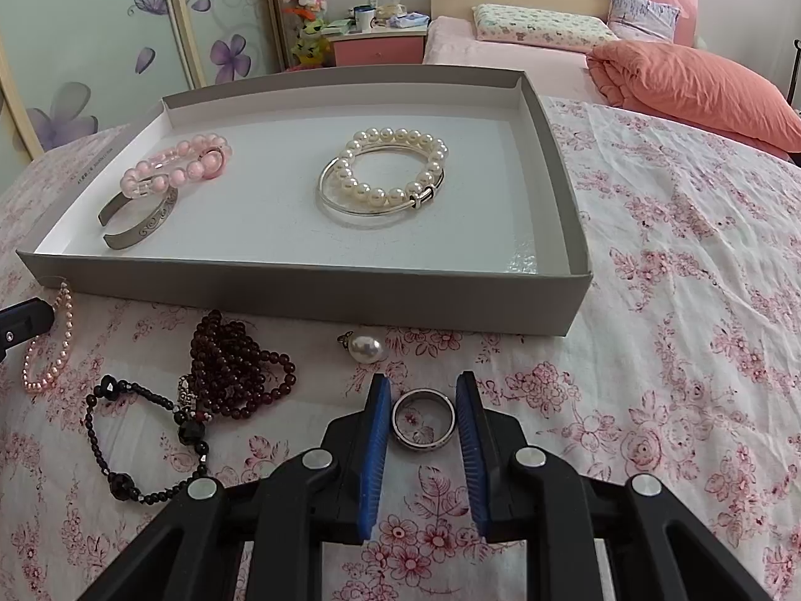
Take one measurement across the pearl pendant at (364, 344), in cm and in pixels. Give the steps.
True size ≈ 1.4 cm
Edges: (353, 330), (378, 361)
Size in the image = sqrt((378 - 353)^2 + (361 - 330)^2) = 40 px
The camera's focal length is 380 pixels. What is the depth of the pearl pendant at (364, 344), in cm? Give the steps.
Depth = focal length * true size / size in the image = 380 * 1.4 / 40 = 13.3 cm
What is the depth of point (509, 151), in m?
0.23
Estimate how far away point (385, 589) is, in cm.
8.8
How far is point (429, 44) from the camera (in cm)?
138.2
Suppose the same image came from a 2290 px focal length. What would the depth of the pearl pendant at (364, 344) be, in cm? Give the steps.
Depth = focal length * true size / size in the image = 2290 * 1.4 / 40 = 80.2 cm
